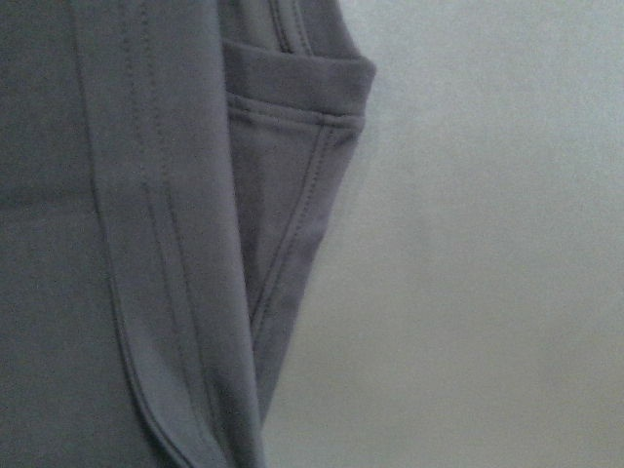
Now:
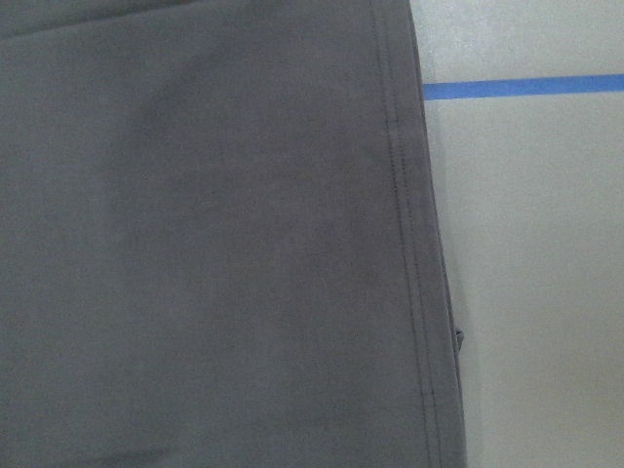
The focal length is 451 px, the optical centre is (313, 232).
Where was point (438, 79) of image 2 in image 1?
out of view
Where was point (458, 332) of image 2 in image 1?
[364, 70]
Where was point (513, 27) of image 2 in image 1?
out of view
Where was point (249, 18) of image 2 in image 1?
out of view
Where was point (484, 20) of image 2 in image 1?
out of view
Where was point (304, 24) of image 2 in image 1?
out of view
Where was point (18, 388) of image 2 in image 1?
out of view
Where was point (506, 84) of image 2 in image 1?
out of view
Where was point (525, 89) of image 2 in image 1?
out of view
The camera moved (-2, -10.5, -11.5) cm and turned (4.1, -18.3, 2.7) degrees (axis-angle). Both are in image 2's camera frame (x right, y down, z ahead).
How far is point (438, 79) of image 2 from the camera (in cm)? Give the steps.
Same point in image 1: out of view, so can't triangulate
Depth ≈ 27.1 cm
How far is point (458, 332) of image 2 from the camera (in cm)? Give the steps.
Same point in image 1: (364, 70)
Lens distortion: small
Without the rotation = (364, 70) rotated by (-4.1, 18.3, -2.7) degrees = (510, 87)
Shift in y = 87 − 332 = -245 px
Pixels from centre = 87 − 232 = -145 px
Depth = (focal length × move down − pixels from centre × move ahead) / shift = (451 × (-10.5) − (-145) × (-11.5)) / (-245) = (-4735.5 − 1667.5) / (-245) = -6403 / (-245) = 26.1 cm
